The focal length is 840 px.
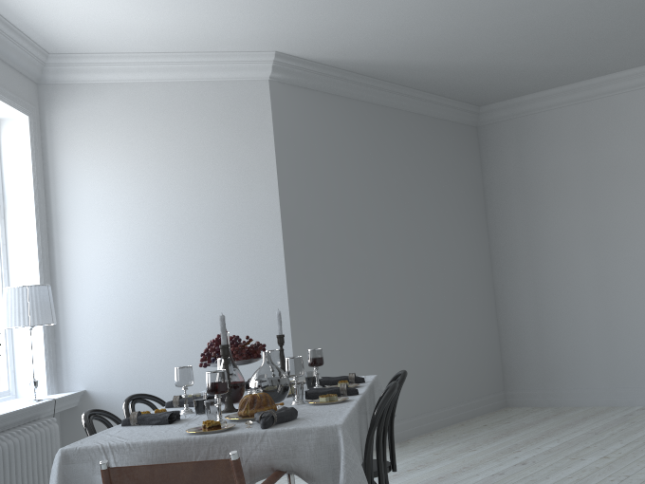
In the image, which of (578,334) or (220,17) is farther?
(578,334)

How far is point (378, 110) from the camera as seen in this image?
8026mm

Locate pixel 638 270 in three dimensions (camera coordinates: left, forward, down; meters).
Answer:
(-3.18, 8.27, 0.29)

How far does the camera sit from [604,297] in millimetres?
8499

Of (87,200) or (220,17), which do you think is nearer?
(220,17)

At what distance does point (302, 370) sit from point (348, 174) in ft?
13.0

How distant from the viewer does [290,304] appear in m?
6.75

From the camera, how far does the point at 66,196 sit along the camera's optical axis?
21.3 ft

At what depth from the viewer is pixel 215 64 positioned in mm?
6714

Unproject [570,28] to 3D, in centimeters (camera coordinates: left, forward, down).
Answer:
(-203, 678, -174)

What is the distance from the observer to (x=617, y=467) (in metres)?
5.60

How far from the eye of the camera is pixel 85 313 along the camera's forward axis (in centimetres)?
642

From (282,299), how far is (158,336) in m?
0.99

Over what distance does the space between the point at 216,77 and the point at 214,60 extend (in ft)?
0.47

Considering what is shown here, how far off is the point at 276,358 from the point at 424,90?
441cm

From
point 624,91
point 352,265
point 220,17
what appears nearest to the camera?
point 220,17

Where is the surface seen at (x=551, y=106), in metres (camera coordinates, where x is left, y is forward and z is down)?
(-2.45, 8.86, -1.44)

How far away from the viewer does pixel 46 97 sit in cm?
652

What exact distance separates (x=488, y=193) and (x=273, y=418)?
6702 mm

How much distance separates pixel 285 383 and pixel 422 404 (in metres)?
4.34

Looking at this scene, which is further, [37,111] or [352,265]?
[352,265]

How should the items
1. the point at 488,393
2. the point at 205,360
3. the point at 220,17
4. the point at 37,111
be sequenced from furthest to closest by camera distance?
the point at 488,393 → the point at 37,111 → the point at 220,17 → the point at 205,360

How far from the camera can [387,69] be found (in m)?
7.55
